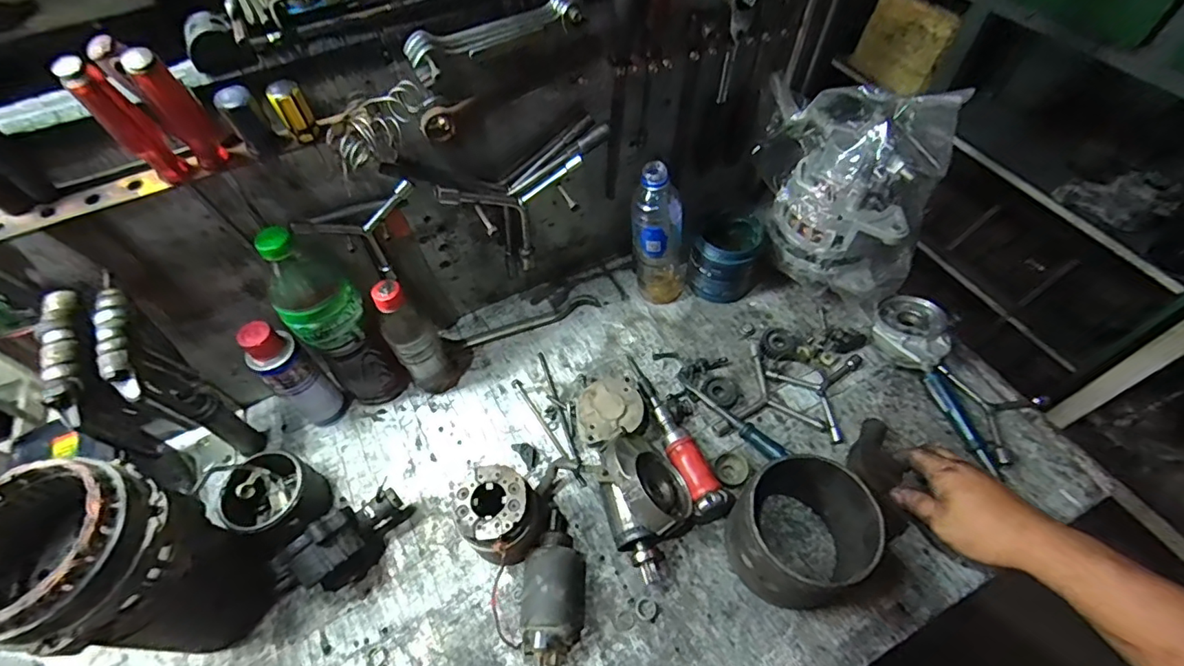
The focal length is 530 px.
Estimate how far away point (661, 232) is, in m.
0.65
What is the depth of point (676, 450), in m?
0.60
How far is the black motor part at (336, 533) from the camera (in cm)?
54.8
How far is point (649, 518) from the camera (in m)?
0.52
